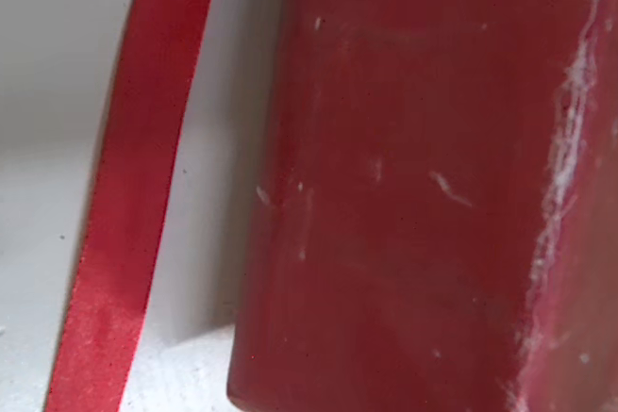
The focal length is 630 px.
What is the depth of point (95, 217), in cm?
15.3
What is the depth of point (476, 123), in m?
0.129
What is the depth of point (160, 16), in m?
0.154
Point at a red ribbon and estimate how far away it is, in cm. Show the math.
Position in the image: (165, 25)
Edges: (96, 169), (170, 184)
Apparent size = √((170 − 96)² + (184 − 169)²) = 76 px
Actual size ≈ 1.9 cm
Distance from the camera = focal length × actual size ÷ apparent size = 630 × 1.9 ÷ 76 = 15.8 cm
